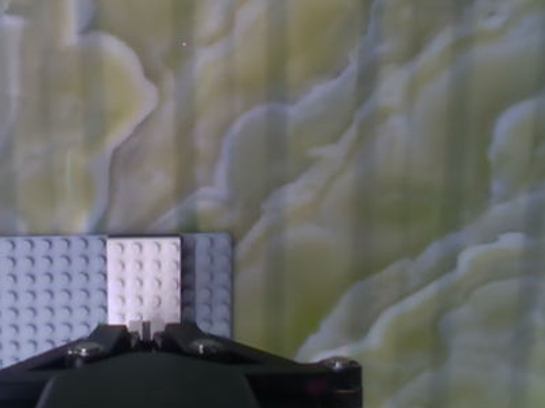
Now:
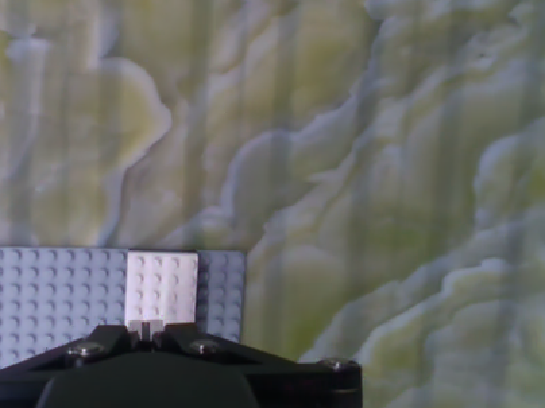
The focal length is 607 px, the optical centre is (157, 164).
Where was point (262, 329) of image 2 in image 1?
[263, 312]
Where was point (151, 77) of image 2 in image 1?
[134, 51]
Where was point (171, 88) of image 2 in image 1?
[156, 62]
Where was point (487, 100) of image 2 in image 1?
[500, 61]
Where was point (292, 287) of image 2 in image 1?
[293, 269]
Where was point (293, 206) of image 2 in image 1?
[291, 183]
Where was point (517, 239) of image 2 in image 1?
[537, 210]
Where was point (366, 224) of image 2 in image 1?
[371, 199]
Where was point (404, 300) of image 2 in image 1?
[415, 280]
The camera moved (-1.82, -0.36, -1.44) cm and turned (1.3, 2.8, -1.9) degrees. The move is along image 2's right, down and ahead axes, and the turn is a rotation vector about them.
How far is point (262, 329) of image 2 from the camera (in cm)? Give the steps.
In image 1: (263, 312)
Lens distortion: small
Without the rotation = (263, 312) rotated by (-1.3, -2.8, 1.9) degrees = (228, 329)
Parallax in x = 228 - 262 = -34 px
Pixels from centre = 228 - 157 = 71 px
Depth = (focal length * move right - pixels from centre * move ahead) / parallax = (607 * (-1.82) - 71 * (-1.44)) / (-34) = (-1104.74 - (-102.24)) / (-34) = -1002.5 / (-34) = 29.5 cm
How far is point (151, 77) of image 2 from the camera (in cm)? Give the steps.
In image 1: (134, 51)
Lens distortion: small
Without the rotation = (134, 51) rotated by (-1.3, -2.8, 1.9) degrees = (108, 64)
Parallax in x = 108 - 151 = -43 px
Pixels from centre = 108 - 157 = -49 px
Depth = (focal length * move right - pixels from centre * move ahead) / parallax = (607 * (-1.82) - (-49) * (-1.44)) / (-43) = (-1104.74 - 70.56) / (-43) = -1175.3 / (-43) = 27.3 cm
